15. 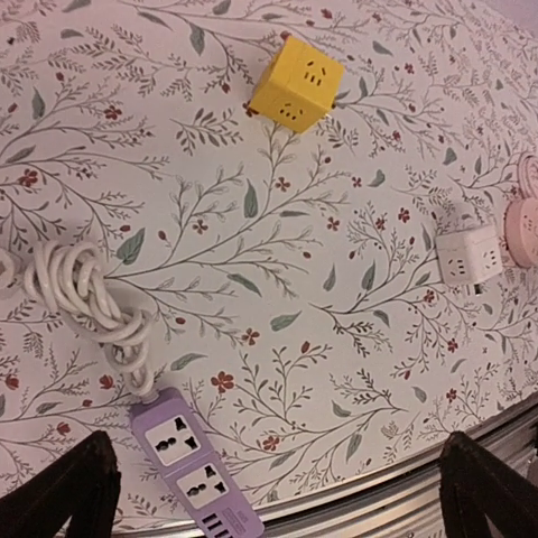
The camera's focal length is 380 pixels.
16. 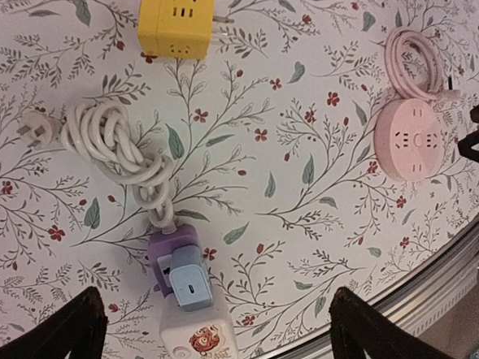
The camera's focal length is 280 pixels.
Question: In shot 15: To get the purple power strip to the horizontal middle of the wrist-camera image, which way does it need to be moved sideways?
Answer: right

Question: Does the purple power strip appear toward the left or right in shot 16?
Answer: left

